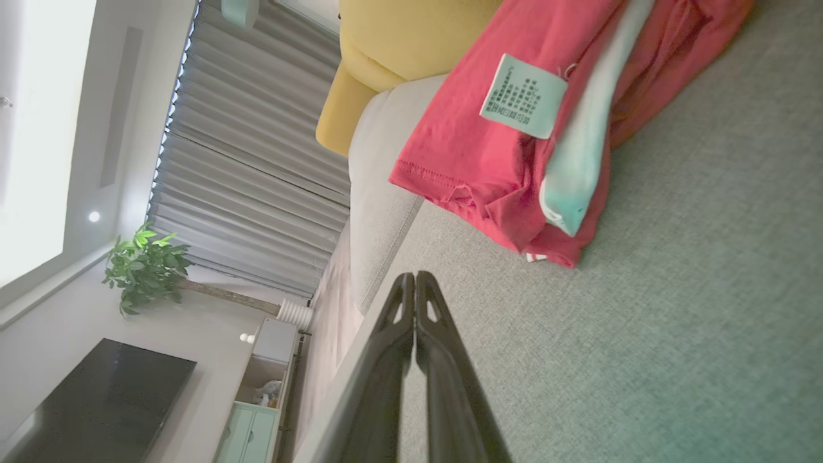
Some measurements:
**Question:** Which side border of the image, left or right, has less space between it and the dark wall-mounted television?
a: right
b: left
**Answer:** b: left

**Question:** Suppose the dark wall-mounted television is rotated so it points at the tag at [521, 105]. Does it then point left or right in the camera's view?
a: right
b: left
**Answer:** a: right

**Question:** If a cord tied at the lens exactly reached the tag at [521, 105], would it be too short for the dark wall-mounted television?
a: no
b: yes
**Answer:** b: yes

